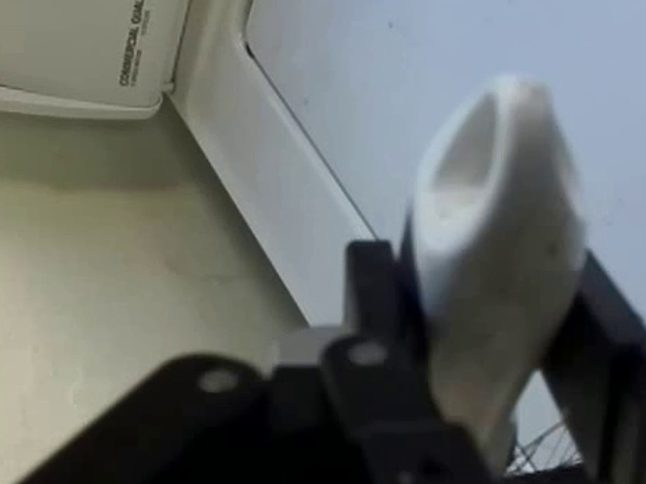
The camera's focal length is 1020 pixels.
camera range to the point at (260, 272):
24 in.
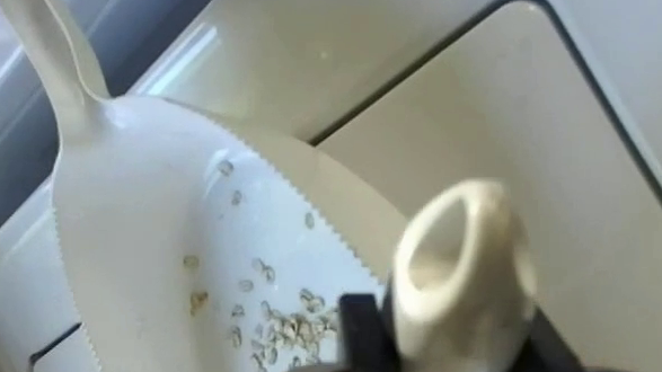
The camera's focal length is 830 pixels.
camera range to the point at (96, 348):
16 in.
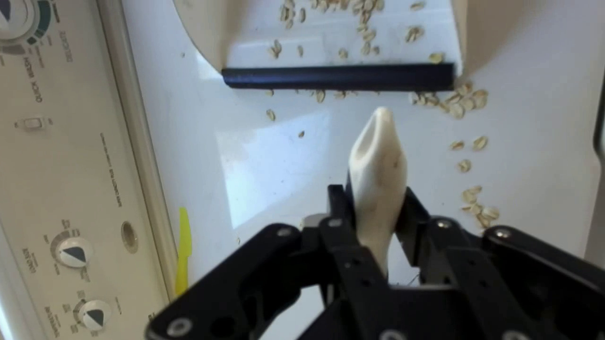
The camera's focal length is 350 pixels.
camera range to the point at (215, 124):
14 in.
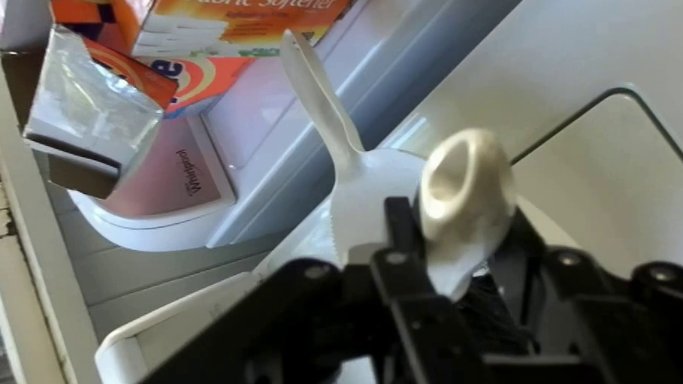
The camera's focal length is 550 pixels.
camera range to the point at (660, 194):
13 in.
